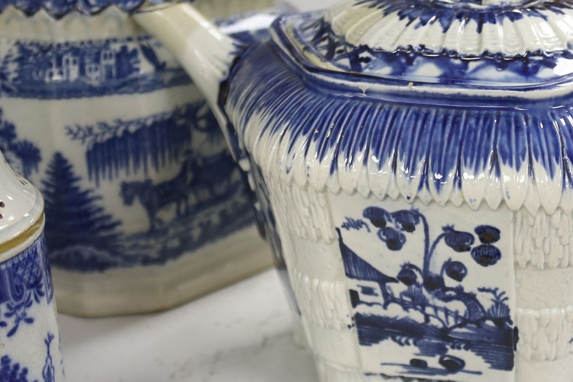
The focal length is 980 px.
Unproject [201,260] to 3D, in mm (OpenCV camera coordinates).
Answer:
(-71, 60, 861)

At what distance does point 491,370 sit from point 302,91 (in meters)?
0.22

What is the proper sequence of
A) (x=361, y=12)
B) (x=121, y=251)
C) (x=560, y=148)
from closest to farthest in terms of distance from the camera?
(x=560, y=148)
(x=361, y=12)
(x=121, y=251)

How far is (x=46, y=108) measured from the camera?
0.75 metres

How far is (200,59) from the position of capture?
71 centimetres

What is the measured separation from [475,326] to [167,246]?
0.31 meters

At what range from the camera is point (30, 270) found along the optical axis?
1.91 feet

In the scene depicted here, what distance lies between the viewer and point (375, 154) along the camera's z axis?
560 mm

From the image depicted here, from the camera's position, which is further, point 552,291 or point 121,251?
point 121,251

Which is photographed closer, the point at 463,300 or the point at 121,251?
the point at 463,300

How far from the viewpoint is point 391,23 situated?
602mm

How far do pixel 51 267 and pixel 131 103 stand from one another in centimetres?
16

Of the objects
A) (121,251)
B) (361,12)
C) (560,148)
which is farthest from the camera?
(121,251)

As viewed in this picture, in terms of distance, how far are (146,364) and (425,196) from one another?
322 mm

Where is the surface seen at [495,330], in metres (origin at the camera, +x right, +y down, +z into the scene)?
(0.13, 0.09, 0.60)

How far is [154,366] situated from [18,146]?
0.65 feet

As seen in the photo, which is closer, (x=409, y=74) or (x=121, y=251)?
(x=409, y=74)

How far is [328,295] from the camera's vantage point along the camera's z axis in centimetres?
63

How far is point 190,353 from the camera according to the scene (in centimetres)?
79

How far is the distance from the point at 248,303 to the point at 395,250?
0.30 metres

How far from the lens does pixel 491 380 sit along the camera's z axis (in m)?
0.64

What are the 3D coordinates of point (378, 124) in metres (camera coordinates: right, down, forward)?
(0.05, -0.04, 0.57)

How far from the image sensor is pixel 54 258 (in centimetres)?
82
